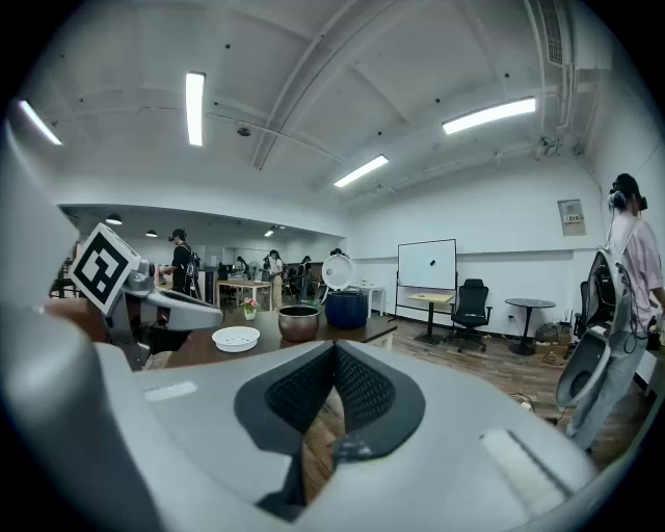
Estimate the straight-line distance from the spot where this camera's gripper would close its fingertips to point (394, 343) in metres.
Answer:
2.566

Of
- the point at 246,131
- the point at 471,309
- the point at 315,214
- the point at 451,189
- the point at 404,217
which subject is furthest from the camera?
the point at 315,214

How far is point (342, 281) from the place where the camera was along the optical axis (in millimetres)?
1173

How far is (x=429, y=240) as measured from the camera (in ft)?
9.176

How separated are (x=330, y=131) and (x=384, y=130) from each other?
2.946 ft

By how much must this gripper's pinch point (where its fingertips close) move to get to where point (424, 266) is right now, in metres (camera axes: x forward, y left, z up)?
(2.664, -1.701, 0.011)

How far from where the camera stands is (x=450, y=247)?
238.8 cm

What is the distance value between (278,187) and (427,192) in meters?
3.302

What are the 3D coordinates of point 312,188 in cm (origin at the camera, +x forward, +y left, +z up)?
(390.0, 62.5, 201.1)

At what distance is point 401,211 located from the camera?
10.838 feet

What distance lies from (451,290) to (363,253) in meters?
2.346

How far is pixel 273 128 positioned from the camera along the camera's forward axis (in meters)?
2.015

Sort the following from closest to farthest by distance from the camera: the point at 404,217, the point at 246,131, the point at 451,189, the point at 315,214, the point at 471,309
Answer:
the point at 246,131 → the point at 471,309 → the point at 451,189 → the point at 404,217 → the point at 315,214

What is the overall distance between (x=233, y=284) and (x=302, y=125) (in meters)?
3.443

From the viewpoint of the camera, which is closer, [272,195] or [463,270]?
[463,270]

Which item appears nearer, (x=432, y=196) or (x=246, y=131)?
(x=246, y=131)

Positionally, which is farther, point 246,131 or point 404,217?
point 404,217

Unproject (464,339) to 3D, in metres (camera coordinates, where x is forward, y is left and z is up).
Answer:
(1.932, -2.046, -1.189)

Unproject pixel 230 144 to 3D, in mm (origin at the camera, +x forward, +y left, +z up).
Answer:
(2319, 2101, 2378)

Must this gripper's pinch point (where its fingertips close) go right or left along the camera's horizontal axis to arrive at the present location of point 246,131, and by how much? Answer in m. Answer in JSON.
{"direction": "left", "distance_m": 1.125}

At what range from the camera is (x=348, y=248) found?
454.3cm

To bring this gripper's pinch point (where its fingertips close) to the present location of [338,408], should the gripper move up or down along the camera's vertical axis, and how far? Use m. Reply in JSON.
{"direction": "down", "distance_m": 1.089}

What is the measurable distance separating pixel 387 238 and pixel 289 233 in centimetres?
376.0

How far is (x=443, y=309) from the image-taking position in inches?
100.39

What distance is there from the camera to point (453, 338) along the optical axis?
2.069m

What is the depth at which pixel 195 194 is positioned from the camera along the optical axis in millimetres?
2338

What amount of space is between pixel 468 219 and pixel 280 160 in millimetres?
3881
